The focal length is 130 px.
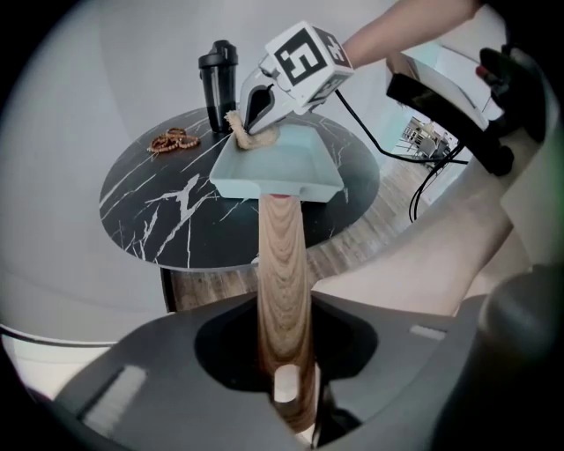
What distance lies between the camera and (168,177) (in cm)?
18.1

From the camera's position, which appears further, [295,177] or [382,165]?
[382,165]

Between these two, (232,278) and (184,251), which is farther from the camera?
(232,278)

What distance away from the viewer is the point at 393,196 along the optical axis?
1.372m

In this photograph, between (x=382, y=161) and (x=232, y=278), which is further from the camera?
(x=382, y=161)

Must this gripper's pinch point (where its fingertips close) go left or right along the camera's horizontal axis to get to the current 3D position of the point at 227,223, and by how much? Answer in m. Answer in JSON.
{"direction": "left", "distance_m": 0.071}

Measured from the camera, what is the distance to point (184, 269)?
0.116m

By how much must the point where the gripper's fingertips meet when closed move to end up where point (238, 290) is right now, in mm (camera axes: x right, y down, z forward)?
(-275, 353, 640)

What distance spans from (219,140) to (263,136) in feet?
0.357

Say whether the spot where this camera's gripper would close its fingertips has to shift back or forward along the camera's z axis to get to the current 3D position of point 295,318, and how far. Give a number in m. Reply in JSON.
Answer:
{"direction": "back", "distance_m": 0.035}

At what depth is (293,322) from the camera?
0.073m

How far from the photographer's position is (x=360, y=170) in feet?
0.820

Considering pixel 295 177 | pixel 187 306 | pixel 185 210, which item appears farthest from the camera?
pixel 187 306

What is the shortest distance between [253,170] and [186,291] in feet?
2.953

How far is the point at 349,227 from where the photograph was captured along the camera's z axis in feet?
0.559

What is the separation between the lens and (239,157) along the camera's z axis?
0.213m

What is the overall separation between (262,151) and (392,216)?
1560 mm

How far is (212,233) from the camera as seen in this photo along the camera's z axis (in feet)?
0.457

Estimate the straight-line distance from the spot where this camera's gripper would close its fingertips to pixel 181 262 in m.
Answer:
0.113

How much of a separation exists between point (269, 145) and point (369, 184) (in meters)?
0.215

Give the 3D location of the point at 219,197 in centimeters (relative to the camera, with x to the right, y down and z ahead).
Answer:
(-8.3, -3.6, 16.7)

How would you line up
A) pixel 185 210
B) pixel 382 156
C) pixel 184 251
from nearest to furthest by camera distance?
pixel 184 251 → pixel 185 210 → pixel 382 156

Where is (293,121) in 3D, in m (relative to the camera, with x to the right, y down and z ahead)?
(0.041, -0.347, 0.378)

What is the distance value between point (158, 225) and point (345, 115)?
1.537 meters

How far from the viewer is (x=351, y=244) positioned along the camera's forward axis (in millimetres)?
964

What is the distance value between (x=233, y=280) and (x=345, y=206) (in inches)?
32.01

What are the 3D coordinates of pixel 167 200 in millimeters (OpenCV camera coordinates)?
(-164, -35, 156)
